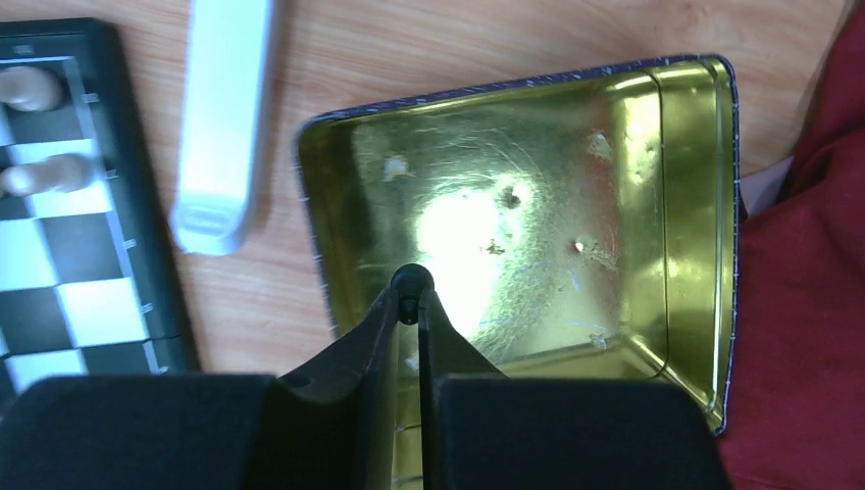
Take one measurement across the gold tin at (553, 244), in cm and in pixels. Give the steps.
Physical size ≈ 17.1 cm
Endpoints: (318, 247), (734, 243)
Size in pixels = sqrt((734 - 318)^2 + (247 - 243)^2) = 416 px
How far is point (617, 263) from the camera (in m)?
0.232
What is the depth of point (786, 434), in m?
0.210
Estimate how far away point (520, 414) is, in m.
0.032
